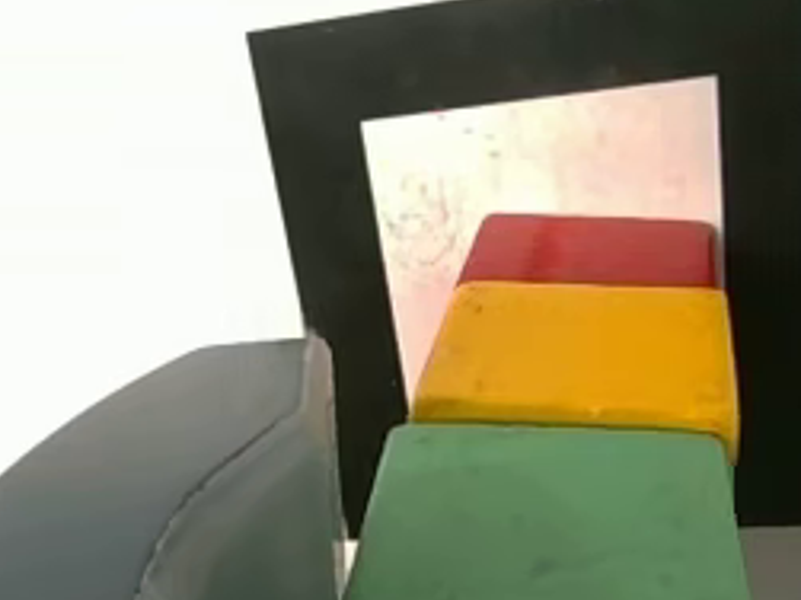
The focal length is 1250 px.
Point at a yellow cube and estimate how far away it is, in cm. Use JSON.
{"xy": [598, 355], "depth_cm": 16.3}
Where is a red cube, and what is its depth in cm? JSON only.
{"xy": [534, 250], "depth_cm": 20.8}
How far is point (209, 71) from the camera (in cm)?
22.6
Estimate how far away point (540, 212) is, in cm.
22.4
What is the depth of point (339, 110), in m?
0.224
